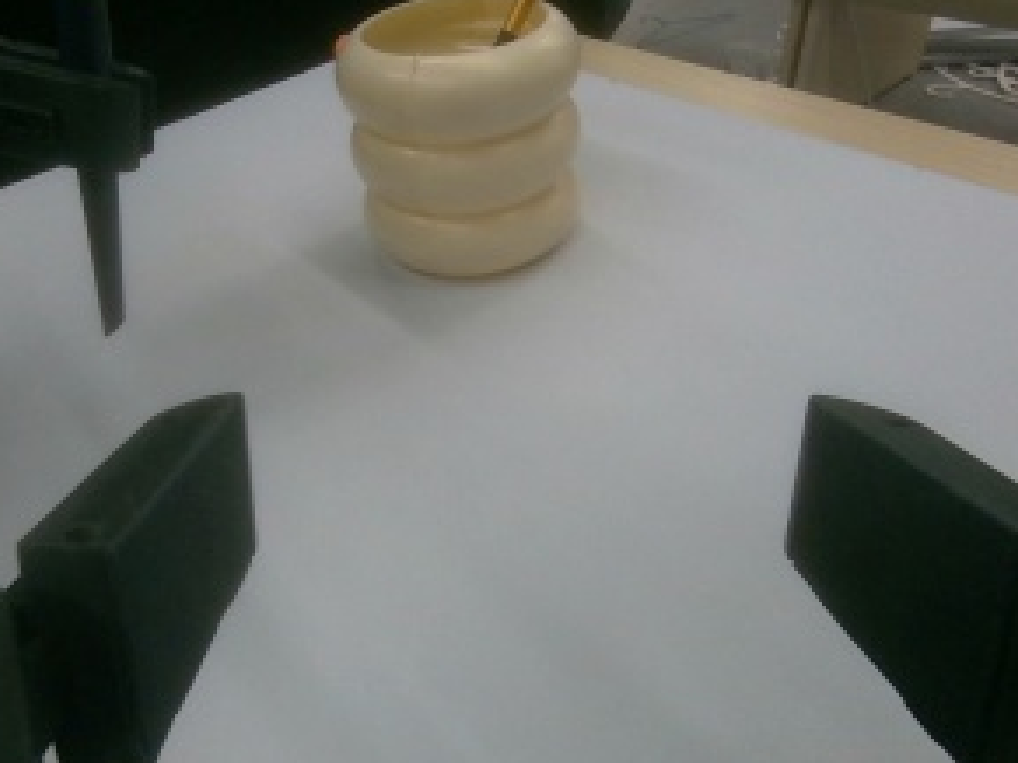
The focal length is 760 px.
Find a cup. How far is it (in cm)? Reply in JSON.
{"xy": [460, 103], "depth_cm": 28.8}
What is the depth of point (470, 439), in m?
0.28
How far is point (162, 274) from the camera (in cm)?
37.9
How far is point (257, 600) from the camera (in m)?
0.23
